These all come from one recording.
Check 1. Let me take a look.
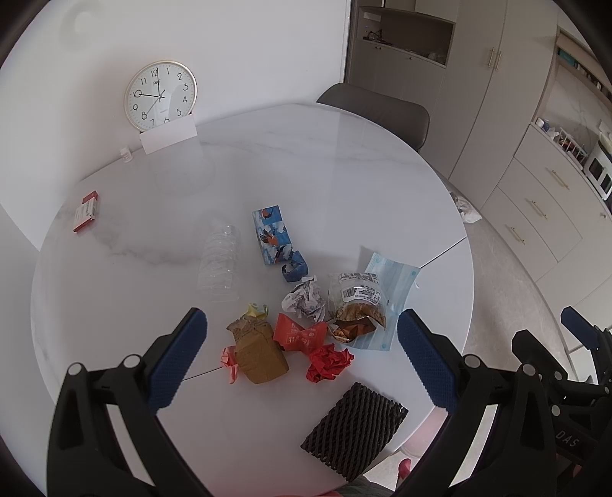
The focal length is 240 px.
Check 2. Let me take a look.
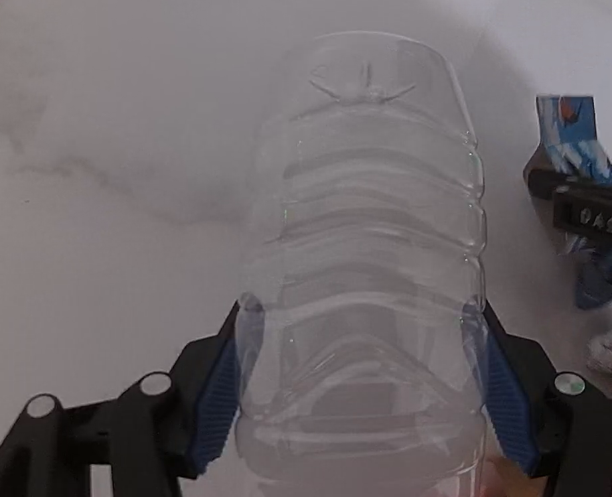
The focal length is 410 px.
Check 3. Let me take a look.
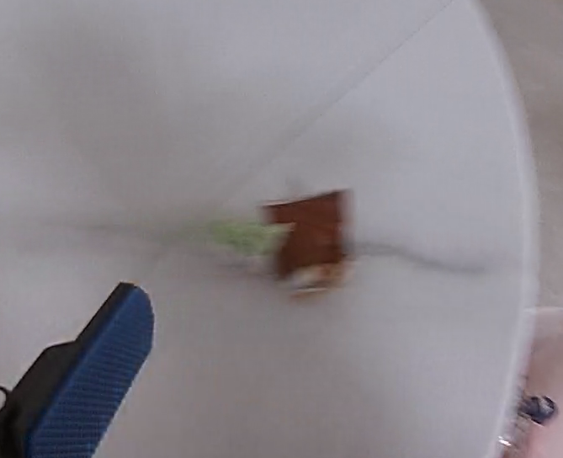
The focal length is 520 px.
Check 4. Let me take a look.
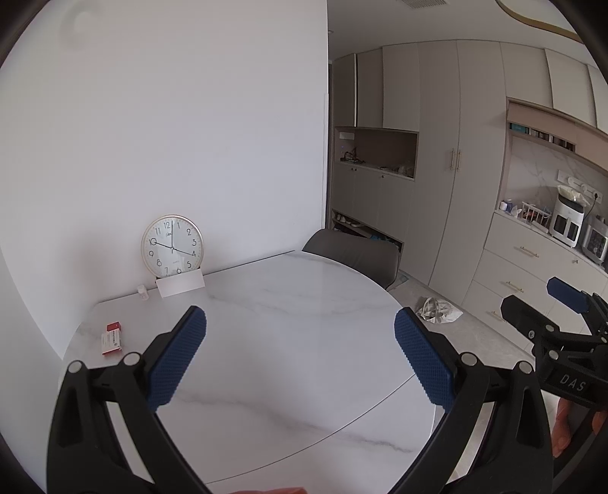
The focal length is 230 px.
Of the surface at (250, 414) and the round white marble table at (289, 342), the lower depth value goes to the surface at (250, 414).
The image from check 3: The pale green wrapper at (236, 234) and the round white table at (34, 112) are 191 mm apart.
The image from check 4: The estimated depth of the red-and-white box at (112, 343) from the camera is 535 mm.
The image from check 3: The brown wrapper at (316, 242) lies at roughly 313 mm from the camera.
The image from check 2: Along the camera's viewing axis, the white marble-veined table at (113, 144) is 256 mm out.
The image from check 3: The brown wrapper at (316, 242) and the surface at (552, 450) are 541 mm apart.
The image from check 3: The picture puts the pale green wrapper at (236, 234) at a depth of 309 mm.
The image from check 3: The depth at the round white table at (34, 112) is 359 mm.
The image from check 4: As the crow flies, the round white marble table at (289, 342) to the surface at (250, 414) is 253 mm.
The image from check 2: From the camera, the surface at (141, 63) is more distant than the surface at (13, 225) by 42 mm.
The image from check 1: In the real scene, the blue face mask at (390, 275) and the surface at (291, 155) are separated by 403 mm, point to point.
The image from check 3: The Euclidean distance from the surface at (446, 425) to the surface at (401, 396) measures 31 mm.
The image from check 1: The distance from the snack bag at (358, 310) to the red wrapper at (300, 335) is 83 mm.
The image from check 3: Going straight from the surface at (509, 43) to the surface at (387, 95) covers 1307 mm.
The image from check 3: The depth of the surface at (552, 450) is 603 mm.
